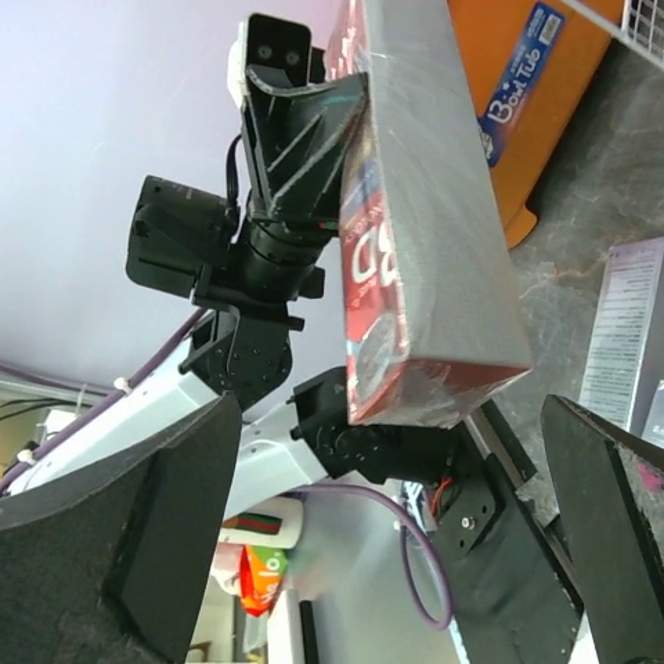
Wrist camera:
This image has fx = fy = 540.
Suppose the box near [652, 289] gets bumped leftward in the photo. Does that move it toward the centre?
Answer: Yes
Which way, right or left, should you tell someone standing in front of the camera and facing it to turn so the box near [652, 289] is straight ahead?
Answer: Left
